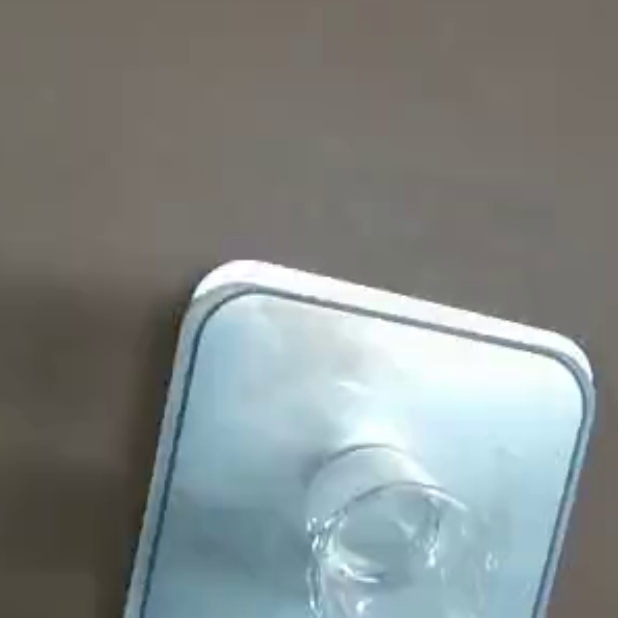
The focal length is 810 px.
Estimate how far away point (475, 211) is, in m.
0.295
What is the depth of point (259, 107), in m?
0.281
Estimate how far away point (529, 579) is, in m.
0.282
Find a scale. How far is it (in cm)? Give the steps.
Location: (367, 467)
Edge pixels: (142, 528), (543, 611)
Size in pixels = √((543 - 142)² + (611 - 528)²) = 409 px
Physical size ≈ 14.2 cm
Distance from the camera = focal length · physical size / size in pixels = 810 · 14.2 / 409 = 28.1 cm
